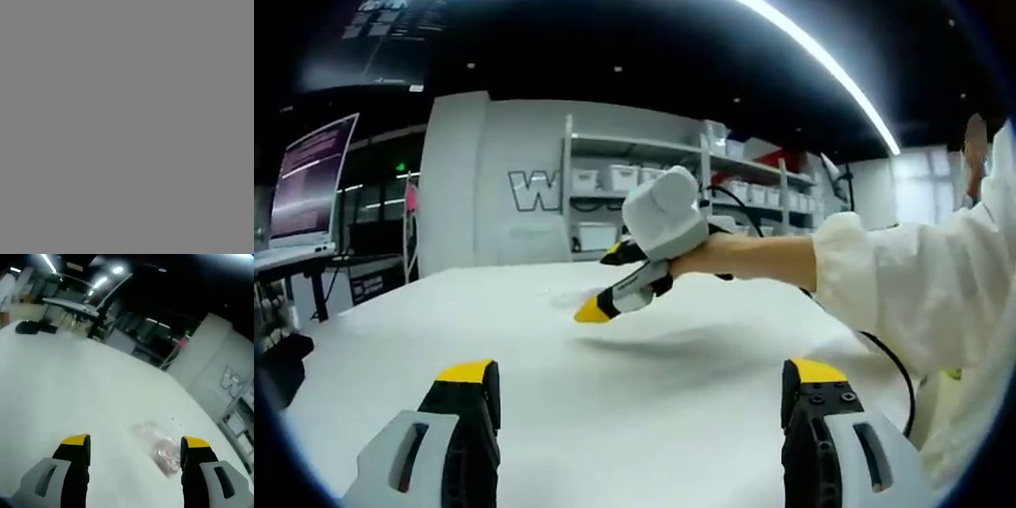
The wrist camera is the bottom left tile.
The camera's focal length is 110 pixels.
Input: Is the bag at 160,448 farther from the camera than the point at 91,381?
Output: no
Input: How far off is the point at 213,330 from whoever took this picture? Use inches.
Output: approx. 71.1 inches
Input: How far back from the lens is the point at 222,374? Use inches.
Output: approx. 67.9 inches
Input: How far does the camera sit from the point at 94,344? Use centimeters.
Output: approx. 49.4 centimeters
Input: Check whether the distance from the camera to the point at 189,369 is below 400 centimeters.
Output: yes
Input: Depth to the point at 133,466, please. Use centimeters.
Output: approx. 12.9 centimeters
